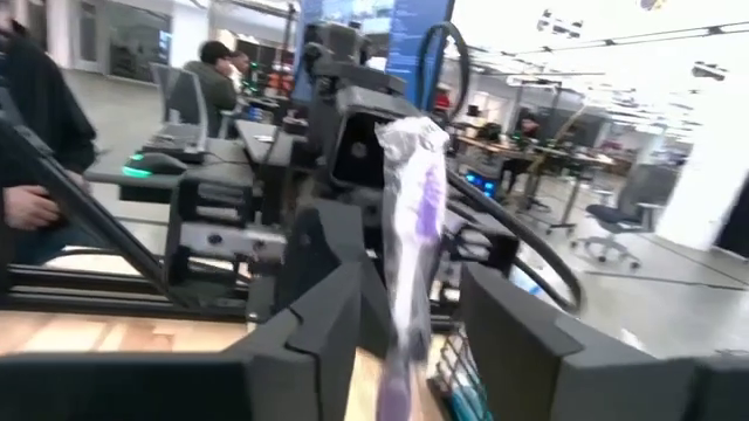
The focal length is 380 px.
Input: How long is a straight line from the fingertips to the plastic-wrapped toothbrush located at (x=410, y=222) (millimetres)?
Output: 18
